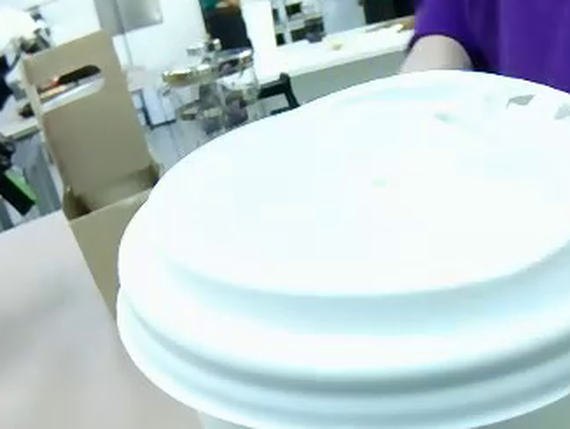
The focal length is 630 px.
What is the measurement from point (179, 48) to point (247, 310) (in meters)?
6.42

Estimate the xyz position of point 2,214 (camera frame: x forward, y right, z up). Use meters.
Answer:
(2.643, -1.255, 0.011)

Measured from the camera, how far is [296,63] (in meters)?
1.68

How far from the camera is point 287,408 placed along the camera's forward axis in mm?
69

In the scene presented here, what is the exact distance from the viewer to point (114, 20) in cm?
590.2

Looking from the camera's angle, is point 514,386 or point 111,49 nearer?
point 514,386

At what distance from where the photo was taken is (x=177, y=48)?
6185mm

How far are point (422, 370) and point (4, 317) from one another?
606mm

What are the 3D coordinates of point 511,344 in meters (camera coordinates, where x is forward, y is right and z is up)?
(0.062, 0.023, -0.013)

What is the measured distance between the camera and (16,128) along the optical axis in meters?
1.90

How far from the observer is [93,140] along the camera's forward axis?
22.03 inches

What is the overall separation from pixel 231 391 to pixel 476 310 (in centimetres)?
3.0

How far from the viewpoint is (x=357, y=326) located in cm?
6.6

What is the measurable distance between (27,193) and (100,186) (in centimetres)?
7.6

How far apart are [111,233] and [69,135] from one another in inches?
4.34

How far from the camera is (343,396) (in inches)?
2.59

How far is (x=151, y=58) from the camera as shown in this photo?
6.13 meters

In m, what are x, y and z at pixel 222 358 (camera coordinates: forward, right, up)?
(0.071, -0.007, -0.016)
